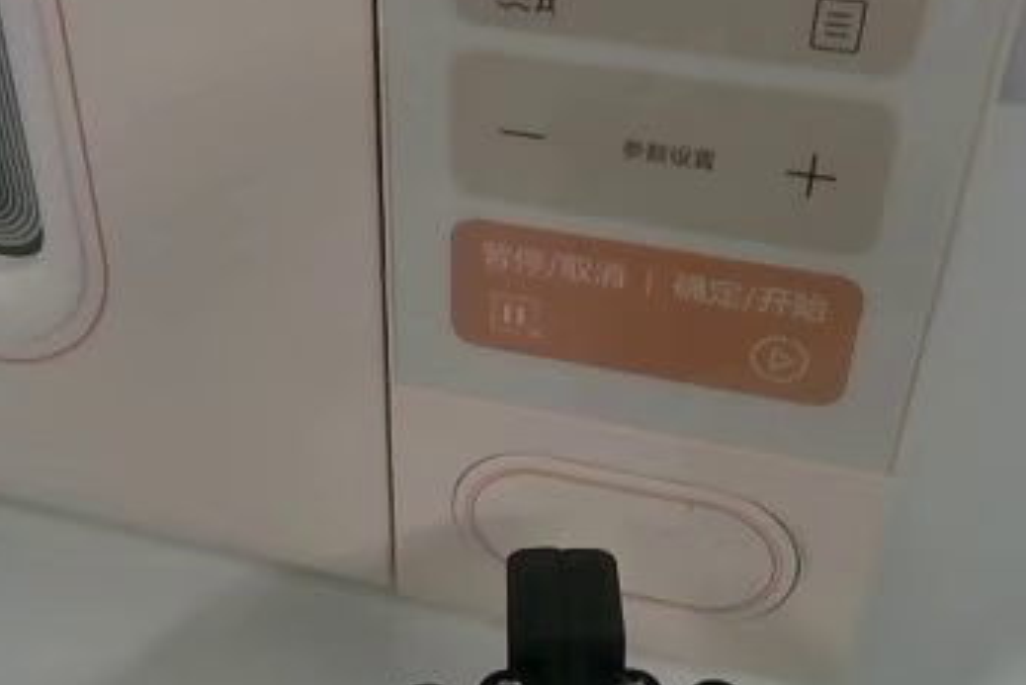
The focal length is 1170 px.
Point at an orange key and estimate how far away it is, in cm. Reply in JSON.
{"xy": [653, 312], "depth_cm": 16.8}
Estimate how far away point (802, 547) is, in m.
0.185
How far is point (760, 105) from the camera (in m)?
0.148
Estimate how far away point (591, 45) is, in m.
0.149
